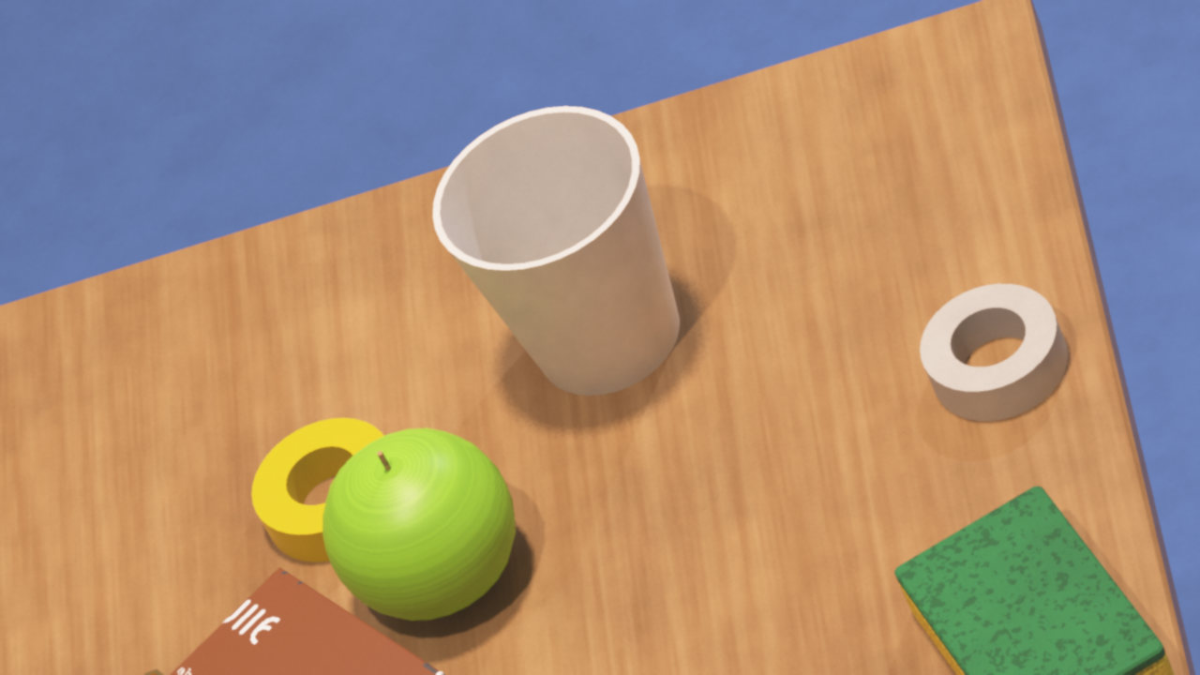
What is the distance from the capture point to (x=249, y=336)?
222.1cm

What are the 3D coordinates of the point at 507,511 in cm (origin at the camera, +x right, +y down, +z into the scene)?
(-3.8, 7.1, 204.8)

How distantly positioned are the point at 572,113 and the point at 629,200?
0.209 ft

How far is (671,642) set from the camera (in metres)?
2.02

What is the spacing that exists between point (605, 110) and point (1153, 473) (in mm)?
573

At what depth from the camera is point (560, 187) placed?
2133 millimetres

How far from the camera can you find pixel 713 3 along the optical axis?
3595 millimetres

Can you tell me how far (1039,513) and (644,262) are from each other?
216mm

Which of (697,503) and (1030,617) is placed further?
(697,503)

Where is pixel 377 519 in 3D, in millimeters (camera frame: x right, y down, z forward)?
(-90, 74, 2026)

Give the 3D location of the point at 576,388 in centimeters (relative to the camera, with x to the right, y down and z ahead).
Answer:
(-1.0, 2.2, 212.8)

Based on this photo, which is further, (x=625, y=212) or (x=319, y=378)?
(x=319, y=378)

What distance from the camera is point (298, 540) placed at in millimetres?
2108

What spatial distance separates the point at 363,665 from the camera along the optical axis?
165.4 cm

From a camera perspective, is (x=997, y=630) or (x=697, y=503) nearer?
(x=997, y=630)

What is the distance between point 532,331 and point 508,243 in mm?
56

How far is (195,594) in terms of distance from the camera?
2.13 m

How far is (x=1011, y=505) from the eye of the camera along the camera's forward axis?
6.493 ft

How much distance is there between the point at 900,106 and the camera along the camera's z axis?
85.99 inches

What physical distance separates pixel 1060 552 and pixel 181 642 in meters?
0.39

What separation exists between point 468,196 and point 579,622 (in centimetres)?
19.3
